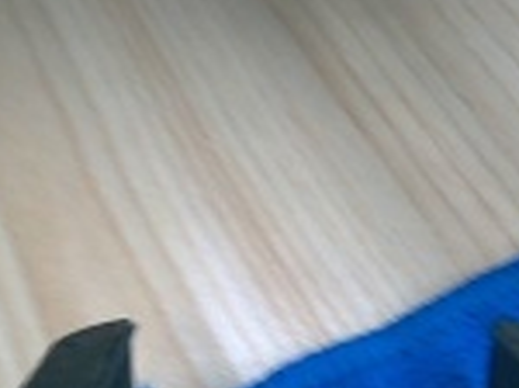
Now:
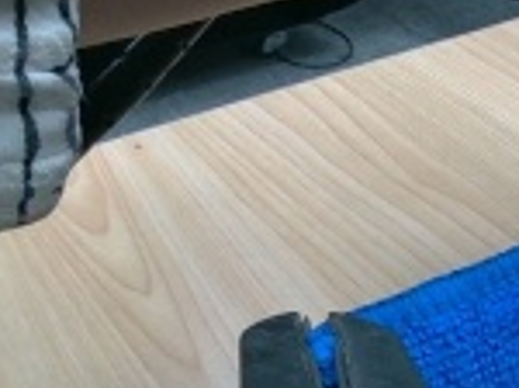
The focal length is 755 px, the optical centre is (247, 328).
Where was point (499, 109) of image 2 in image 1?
out of view
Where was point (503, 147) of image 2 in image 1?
out of view
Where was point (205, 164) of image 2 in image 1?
out of view
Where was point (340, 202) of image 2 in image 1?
out of view
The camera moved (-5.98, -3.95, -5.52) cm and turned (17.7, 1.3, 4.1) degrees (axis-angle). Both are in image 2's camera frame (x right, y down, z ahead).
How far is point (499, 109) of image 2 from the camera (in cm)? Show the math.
In image 1: out of view, so can't triangulate
Estimated depth ~ 34.4 cm
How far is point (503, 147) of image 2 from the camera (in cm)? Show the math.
In image 1: out of view, so can't triangulate
Estimated depth ~ 32.1 cm
